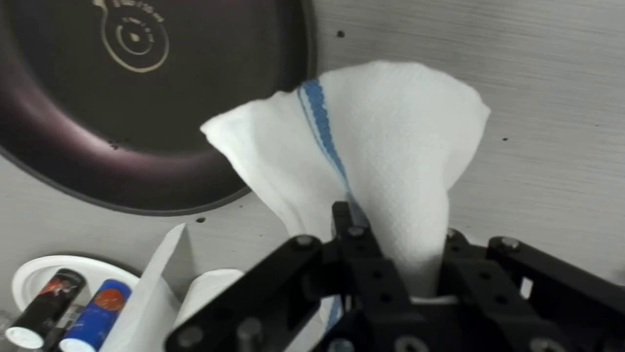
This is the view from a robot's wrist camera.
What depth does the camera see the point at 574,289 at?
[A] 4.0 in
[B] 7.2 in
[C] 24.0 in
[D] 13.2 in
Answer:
A
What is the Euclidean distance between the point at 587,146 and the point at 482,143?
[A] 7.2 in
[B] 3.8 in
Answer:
B
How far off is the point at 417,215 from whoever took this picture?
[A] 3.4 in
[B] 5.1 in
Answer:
B
